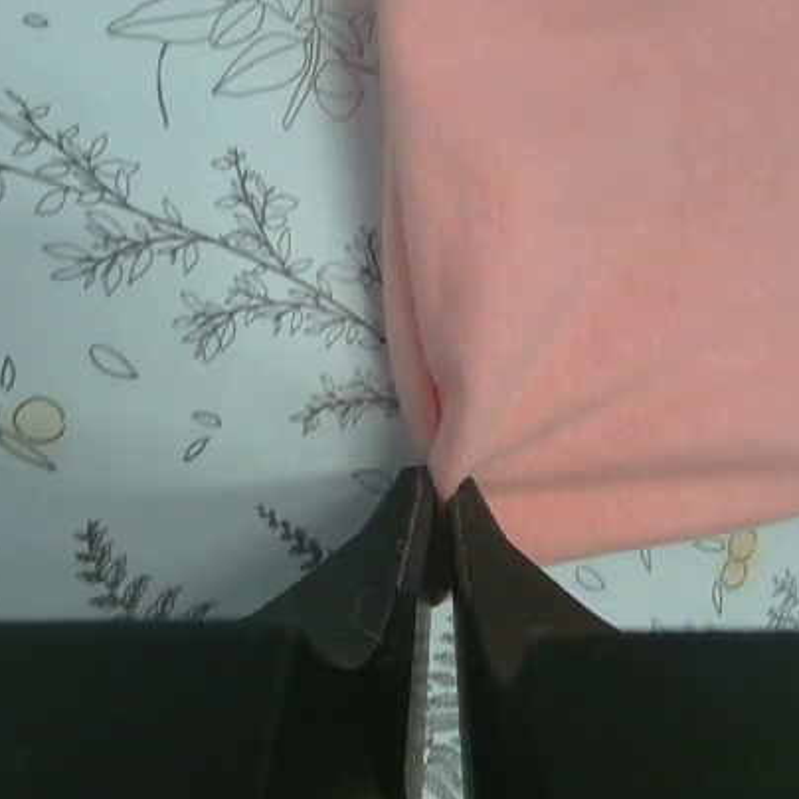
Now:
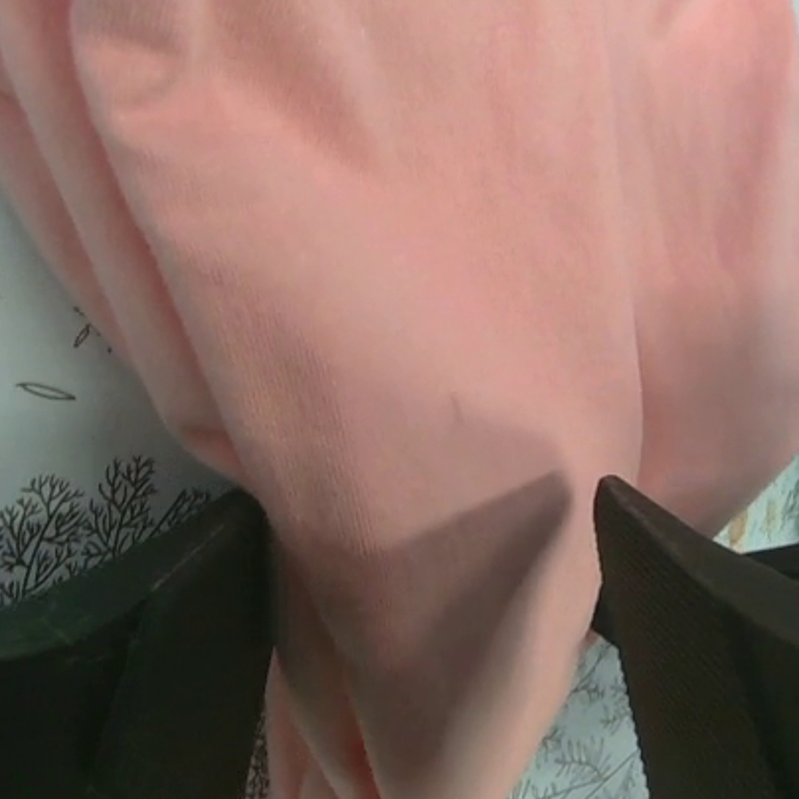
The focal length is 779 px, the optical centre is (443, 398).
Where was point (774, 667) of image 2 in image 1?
on the gripper
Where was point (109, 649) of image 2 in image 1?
on the gripper
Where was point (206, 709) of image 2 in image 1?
on the gripper
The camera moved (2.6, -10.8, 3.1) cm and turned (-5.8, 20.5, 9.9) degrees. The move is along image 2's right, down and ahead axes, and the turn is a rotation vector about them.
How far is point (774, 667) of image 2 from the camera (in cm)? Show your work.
Match in image 1: it moves with the camera, so can't triangulate
Depth ≈ 6.8 cm
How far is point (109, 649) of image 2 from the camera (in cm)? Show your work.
Match in image 1: it moves with the camera, so can't triangulate
Depth ≈ 7.3 cm
